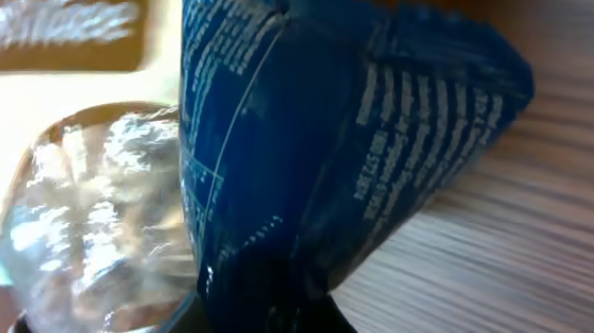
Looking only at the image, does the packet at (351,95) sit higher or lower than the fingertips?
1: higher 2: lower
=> 1
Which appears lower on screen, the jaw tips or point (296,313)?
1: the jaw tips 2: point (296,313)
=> 2
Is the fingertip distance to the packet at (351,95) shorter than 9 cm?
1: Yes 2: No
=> 1
